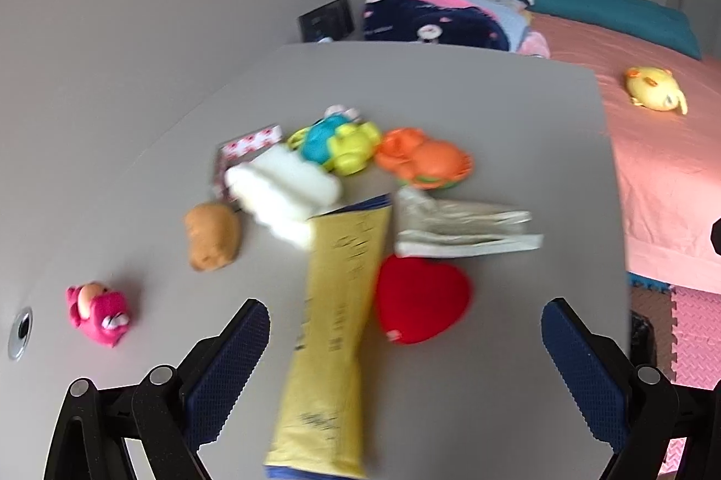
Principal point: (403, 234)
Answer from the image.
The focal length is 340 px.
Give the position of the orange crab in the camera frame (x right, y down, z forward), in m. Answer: (0.011, -0.038, 0.211)
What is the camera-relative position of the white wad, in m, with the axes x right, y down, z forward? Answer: (-0.076, -0.015, 0.196)
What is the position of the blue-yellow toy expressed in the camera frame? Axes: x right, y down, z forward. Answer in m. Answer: (-0.051, -0.054, 0.231)
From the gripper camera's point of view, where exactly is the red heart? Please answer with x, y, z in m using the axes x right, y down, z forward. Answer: (0.007, 0.038, 0.152)
